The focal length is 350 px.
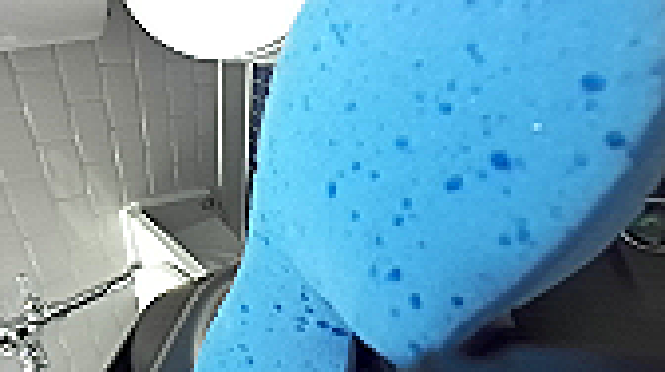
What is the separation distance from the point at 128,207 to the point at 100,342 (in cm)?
52.3

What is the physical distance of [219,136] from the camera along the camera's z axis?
1148 millimetres

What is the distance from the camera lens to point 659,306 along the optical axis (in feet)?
1.051

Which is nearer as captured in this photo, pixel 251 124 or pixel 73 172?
pixel 73 172

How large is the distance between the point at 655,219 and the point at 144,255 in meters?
1.094

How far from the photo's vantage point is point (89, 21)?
1.999 feet

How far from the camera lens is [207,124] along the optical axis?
109.2 cm

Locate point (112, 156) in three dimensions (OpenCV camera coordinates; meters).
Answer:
(-0.558, -0.087, 0.913)

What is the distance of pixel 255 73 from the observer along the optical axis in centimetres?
111.5

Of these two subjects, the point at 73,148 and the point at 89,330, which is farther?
the point at 89,330

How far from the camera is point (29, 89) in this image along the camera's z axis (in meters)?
0.723

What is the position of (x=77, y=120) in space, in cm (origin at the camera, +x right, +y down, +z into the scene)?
(-58.3, -16.2, 81.4)

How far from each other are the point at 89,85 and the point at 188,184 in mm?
418

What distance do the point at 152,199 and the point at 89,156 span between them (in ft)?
0.747

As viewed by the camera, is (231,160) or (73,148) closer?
(73,148)

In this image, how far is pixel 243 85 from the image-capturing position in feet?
3.711

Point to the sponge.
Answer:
[445,180]

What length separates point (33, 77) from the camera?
2.355 feet
